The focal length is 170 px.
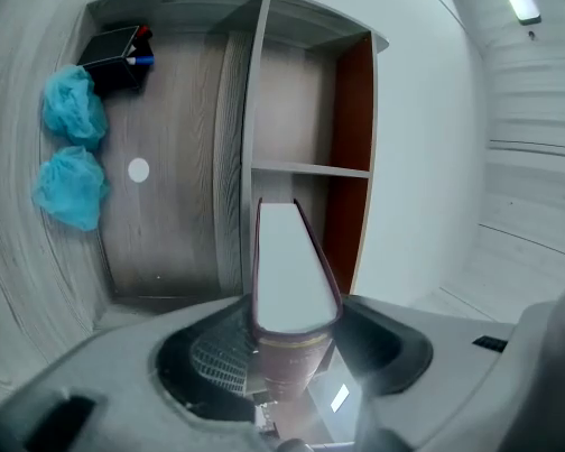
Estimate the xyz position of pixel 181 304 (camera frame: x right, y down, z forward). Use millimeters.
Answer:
(-239, 186, 355)

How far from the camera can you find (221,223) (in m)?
0.340

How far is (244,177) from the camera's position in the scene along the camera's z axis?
210 mm

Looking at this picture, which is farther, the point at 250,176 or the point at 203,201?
the point at 203,201

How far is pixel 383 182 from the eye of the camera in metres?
0.464

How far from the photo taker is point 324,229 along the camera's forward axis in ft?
1.415

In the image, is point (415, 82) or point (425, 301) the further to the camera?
point (425, 301)

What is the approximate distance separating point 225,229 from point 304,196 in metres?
0.190

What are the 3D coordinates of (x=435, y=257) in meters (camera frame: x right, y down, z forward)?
(0.827, 0.188, 0.717)

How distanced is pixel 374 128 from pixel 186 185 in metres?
0.376

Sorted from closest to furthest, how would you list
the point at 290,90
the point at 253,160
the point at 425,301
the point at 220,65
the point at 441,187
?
the point at 253,160
the point at 220,65
the point at 290,90
the point at 441,187
the point at 425,301

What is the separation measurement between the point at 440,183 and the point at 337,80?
64.9 centimetres

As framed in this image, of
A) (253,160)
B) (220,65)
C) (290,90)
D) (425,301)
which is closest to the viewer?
(253,160)

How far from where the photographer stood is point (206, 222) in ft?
1.120

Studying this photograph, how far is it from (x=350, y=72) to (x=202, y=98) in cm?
31.9

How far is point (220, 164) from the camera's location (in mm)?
306

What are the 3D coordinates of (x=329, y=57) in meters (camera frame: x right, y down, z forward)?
(0.106, -0.406, 0.288)

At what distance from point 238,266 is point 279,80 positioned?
1.371ft

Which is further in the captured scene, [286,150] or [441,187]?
[441,187]

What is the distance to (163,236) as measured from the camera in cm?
32.7

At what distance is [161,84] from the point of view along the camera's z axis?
23.0 cm

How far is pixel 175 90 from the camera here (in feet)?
0.795

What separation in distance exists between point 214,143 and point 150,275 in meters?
0.332
